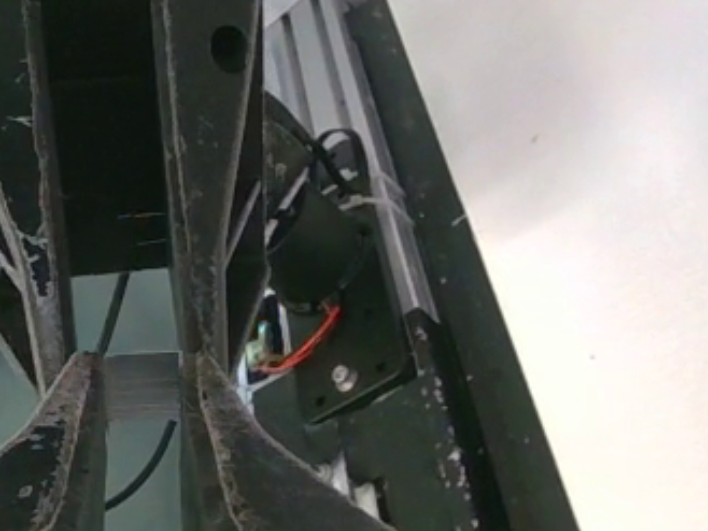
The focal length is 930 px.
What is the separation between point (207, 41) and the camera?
0.17 meters

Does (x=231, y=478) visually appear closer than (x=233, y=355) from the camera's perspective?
Yes

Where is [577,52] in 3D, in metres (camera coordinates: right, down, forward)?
(0.120, -0.118, 0.550)

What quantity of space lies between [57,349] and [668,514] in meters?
0.29

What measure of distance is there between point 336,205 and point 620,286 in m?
0.20

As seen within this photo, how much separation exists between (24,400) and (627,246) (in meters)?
0.48

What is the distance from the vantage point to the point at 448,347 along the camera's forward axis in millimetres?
503

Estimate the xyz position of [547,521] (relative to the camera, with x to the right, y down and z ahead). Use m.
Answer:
(0.080, 0.110, 0.420)

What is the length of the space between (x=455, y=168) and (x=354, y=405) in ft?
0.51

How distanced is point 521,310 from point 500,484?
8.6cm

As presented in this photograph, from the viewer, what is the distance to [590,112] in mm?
520

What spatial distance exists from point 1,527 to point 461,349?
433mm

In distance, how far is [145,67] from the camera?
18.8 cm

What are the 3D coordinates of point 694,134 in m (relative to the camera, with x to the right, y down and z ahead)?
(0.153, -0.061, 0.472)

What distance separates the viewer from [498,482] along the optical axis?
1.466 ft

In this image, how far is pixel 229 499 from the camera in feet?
0.28

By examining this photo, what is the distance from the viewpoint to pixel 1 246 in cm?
17.9

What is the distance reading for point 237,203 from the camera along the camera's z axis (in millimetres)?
188

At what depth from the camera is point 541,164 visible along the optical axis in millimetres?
521
